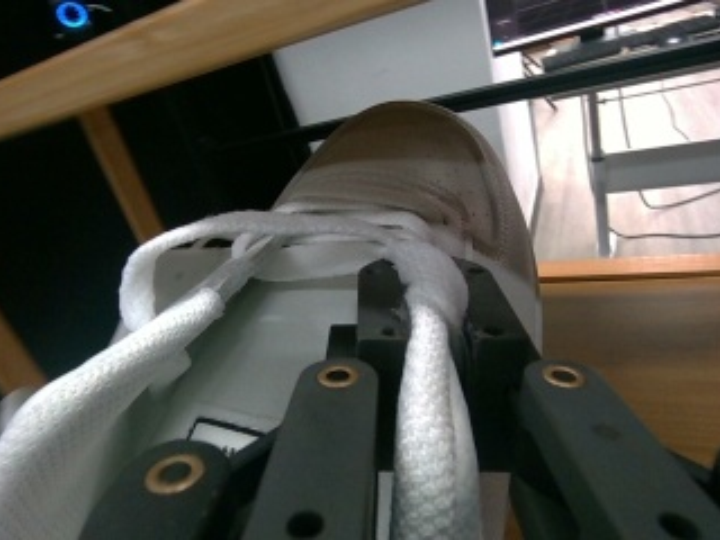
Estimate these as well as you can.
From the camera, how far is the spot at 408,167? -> 17 centimeters
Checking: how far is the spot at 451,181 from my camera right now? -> 16 centimeters
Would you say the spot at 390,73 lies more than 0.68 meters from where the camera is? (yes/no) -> Yes
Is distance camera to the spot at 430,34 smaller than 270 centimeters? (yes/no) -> Yes
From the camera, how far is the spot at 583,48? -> 139 centimeters
